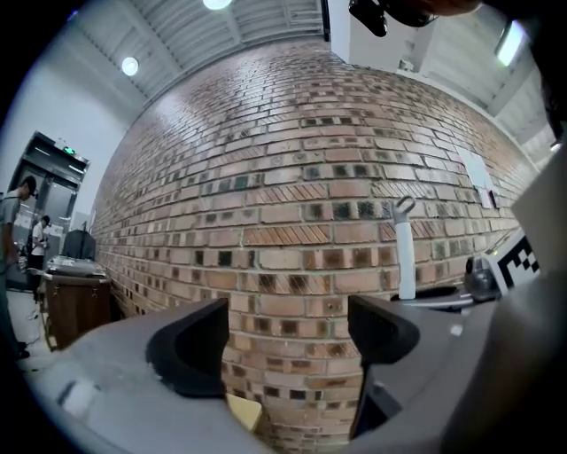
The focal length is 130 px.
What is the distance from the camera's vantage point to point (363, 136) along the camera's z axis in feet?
1.206

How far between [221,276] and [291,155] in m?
0.427

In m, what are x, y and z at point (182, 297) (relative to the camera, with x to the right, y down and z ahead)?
(-0.364, 0.233, 0.365)

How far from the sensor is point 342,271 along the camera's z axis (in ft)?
0.992

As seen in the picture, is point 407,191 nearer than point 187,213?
Yes

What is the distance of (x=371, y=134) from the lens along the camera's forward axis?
36.3 centimetres

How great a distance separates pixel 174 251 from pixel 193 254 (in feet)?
0.351

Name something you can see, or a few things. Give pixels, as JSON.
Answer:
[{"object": "handle", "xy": [405, 252]}]

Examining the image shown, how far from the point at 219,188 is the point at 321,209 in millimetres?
344

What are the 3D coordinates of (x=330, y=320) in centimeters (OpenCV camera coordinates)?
(10.6, 21.9, 28.1)

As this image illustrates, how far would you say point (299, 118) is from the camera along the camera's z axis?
43.1 centimetres

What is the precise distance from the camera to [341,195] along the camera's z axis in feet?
1.114

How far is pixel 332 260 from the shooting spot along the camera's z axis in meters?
0.312

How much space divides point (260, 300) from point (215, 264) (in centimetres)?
16.9

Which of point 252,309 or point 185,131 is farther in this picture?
point 185,131

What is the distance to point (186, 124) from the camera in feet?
2.022

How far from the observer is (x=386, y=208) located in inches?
12.21

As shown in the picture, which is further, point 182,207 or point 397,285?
point 182,207
